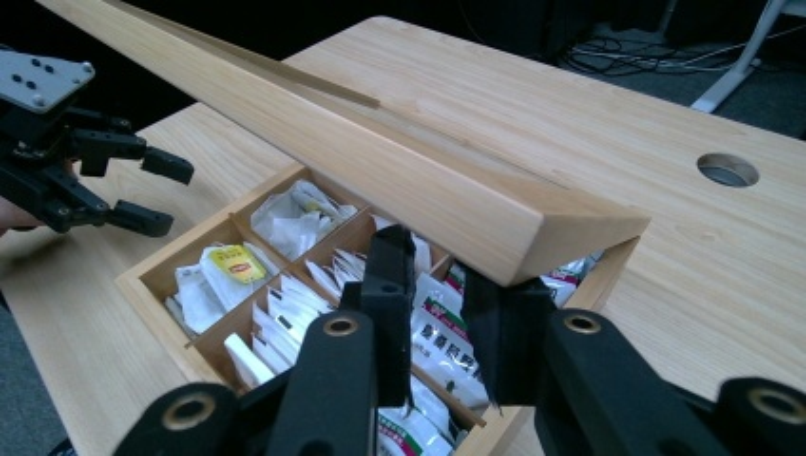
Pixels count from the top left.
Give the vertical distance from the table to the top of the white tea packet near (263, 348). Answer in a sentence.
Its top is 69 millimeters up.
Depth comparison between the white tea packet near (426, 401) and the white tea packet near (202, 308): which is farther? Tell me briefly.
The white tea packet near (202, 308), I'd say.
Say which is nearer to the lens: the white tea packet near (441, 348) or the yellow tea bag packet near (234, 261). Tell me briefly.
The white tea packet, by the look of it.
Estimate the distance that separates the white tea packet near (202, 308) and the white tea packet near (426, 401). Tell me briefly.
Around 148 millimeters.
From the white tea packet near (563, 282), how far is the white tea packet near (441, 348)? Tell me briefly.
About 77 millimeters.
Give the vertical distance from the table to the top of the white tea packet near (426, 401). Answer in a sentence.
It reaches 74 millimeters.
